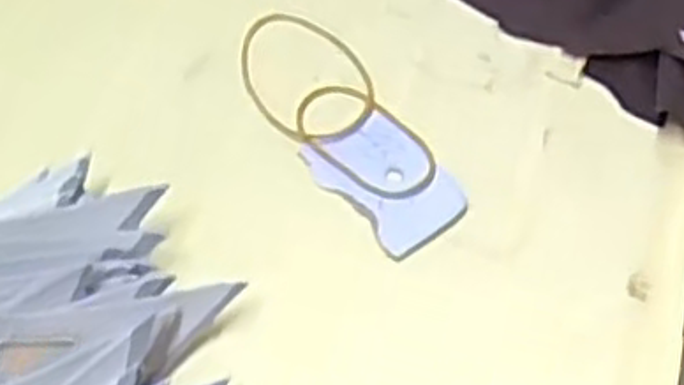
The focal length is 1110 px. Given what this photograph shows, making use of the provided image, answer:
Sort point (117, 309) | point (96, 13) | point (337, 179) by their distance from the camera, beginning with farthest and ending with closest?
point (96, 13) → point (337, 179) → point (117, 309)

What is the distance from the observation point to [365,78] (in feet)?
1.316

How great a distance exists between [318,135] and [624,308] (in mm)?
117

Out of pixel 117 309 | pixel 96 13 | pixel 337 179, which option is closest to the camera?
pixel 117 309

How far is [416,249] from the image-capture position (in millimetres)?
357

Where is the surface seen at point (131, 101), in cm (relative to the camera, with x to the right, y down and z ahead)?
(-7.3, -3.2, 38.7)

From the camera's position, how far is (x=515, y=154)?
1.259ft

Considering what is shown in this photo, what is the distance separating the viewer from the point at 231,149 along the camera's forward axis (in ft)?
1.239

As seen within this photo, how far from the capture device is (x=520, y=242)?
36.2 centimetres

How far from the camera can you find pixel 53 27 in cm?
41.0

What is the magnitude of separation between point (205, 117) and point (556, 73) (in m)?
0.129

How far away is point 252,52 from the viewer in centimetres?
40.1

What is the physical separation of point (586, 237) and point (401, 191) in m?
0.063

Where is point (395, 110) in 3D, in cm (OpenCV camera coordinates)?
(1.9, -2.9, 39.5)

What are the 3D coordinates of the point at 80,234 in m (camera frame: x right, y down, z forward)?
(-0.077, 0.012, 0.327)

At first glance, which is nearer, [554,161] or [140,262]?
[140,262]

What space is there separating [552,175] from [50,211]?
0.547 feet

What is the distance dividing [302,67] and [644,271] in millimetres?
138

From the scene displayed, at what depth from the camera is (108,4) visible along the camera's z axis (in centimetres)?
41.7

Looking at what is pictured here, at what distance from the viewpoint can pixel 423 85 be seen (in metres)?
0.401

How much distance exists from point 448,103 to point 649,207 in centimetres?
7.9

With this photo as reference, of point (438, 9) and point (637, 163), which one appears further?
point (438, 9)
